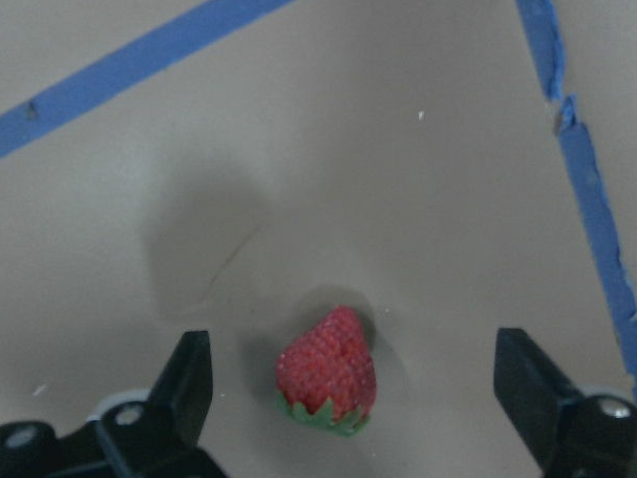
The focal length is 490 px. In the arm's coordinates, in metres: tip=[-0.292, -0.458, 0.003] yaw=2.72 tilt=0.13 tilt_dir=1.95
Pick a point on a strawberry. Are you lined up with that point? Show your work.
Strawberry: at (325, 378)
Going straight down, the gripper lands at: (352, 343)
Gap right in the picture ≈ -0.011 m
Gap up in the picture ≈ 0.000 m
Picture right, in the arm's axes = (cos(yaw), sin(yaw)) = (cos(2.72), sin(2.72)) = (-0.912, 0.409)
Picture up, in the arm's axes = (-sin(yaw), cos(yaw)) = (-0.409, -0.912)
Move = gap right · picture right + gap up · picture up = -0.011 · (-0.912, 0.409) + 0.000 · (-0.409, -0.912) = (0.010, -0.004) m
Goal = tip + move = (-0.292, -0.458) + (0.010, -0.004) = (-0.282, -0.462) m
Distance to move = √(0.010² + (-0.004)²) = 0.011 m
Lined up (within 0.02 m)? 0.011 < 0.02, so yes
